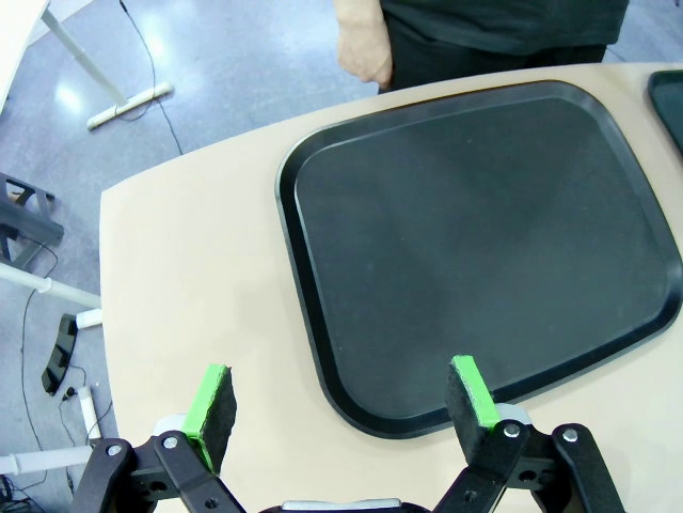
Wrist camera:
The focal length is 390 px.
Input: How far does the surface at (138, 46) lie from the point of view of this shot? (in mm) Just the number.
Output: 1654
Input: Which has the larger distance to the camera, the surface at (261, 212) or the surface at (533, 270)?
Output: surface at (261, 212)
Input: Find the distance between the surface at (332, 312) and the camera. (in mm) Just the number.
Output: 296
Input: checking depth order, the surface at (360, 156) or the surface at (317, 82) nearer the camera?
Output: surface at (360, 156)
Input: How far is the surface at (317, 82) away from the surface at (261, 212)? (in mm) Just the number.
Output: 1270
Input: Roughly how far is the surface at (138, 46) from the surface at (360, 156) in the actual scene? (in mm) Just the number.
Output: 2031
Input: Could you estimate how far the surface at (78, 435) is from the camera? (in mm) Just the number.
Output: 1162
